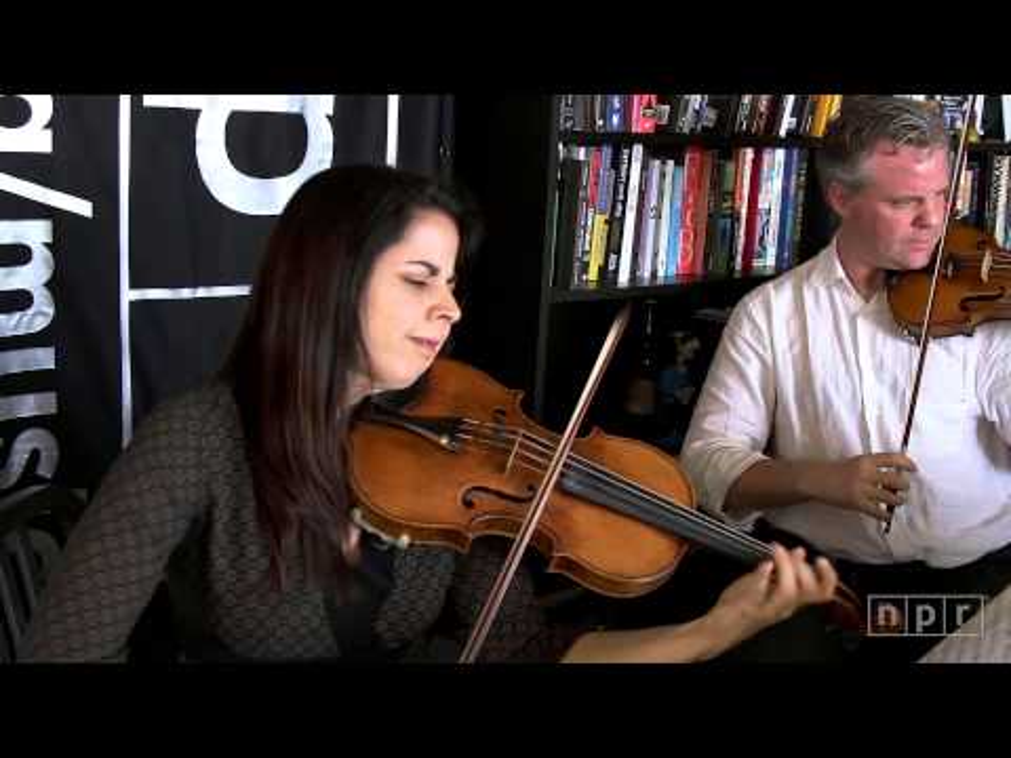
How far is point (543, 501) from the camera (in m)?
1.005
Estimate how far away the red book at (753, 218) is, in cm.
174.7
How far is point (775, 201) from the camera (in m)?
1.771
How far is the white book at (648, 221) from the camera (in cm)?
164.4
